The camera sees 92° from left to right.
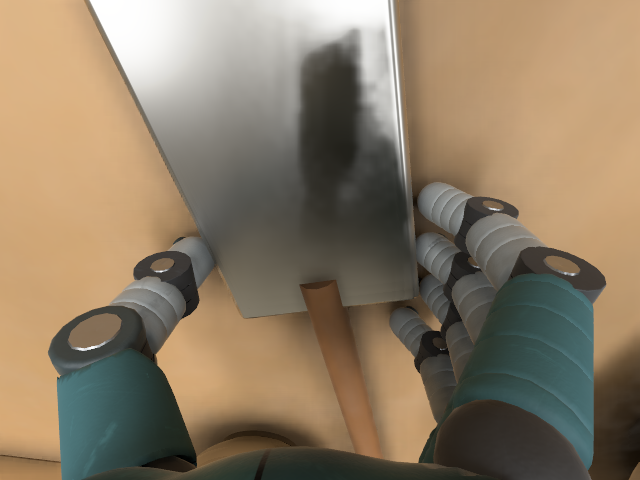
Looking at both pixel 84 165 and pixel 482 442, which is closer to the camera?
pixel 482 442

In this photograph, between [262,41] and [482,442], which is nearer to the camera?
[482,442]

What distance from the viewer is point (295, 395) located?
0.701ft

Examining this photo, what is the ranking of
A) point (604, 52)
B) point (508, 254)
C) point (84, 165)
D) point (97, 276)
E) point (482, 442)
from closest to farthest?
point (482, 442) → point (508, 254) → point (604, 52) → point (84, 165) → point (97, 276)

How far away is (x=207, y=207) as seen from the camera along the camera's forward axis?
12.2 centimetres

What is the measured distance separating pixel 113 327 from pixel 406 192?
0.10 m

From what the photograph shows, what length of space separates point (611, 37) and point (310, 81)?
3.92 inches

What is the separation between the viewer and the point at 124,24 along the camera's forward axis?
0.298 ft

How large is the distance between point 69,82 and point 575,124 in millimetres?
188

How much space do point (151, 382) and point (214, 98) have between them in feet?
0.28

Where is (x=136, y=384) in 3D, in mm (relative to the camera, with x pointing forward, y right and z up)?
(76, -46, -36)

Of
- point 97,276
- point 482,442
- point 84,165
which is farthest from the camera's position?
point 97,276

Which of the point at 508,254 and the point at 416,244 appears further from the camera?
the point at 416,244

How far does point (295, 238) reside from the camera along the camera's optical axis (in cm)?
12.8

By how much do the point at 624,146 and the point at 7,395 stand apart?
39.4cm

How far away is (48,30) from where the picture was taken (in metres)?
0.10

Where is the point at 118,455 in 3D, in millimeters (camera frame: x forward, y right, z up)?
(62, -41, -44)

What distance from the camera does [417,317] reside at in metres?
0.15

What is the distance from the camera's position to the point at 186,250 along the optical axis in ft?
0.42

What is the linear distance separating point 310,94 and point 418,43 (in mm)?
41

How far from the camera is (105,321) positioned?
0.09 m

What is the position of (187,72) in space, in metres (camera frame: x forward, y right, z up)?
(0.097, -0.042, 0.053)

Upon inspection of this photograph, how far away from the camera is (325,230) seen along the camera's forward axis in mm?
125
